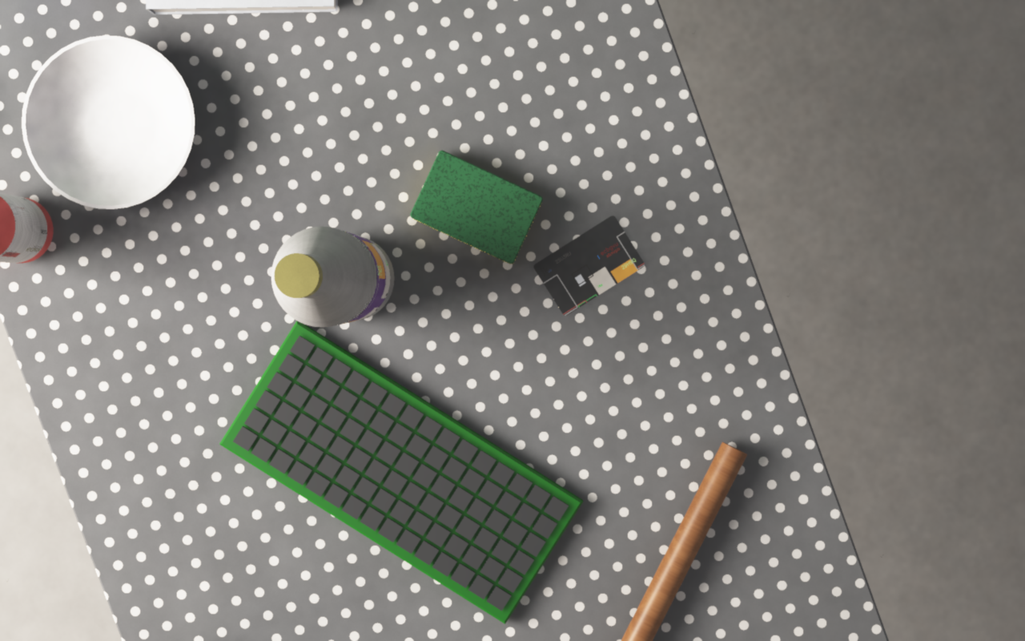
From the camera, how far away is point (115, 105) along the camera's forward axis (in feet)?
3.832

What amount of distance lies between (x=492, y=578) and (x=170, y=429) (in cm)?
31.7

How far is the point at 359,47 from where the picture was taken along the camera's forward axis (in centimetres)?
117.1

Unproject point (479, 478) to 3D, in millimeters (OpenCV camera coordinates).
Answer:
(-29, 140, 1164)

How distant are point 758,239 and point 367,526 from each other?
879mm

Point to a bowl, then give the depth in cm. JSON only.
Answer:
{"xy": [108, 122], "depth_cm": 116.8}

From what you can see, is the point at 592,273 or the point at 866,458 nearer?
the point at 592,273

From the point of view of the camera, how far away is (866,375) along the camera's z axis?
6.069 ft

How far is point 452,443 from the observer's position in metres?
1.163

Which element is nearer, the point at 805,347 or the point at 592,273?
the point at 592,273

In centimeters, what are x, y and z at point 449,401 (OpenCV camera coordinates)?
(-5.6, 7.3, 117.9)

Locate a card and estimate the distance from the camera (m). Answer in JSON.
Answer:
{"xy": [588, 265], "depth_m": 1.175}

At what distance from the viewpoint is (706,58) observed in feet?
6.031

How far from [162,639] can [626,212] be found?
0.567 meters

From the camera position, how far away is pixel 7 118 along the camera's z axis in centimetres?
117.2

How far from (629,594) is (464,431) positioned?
0.210 metres

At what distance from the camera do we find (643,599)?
3.830 ft

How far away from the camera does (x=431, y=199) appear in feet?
3.768

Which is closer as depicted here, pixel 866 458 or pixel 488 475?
pixel 488 475
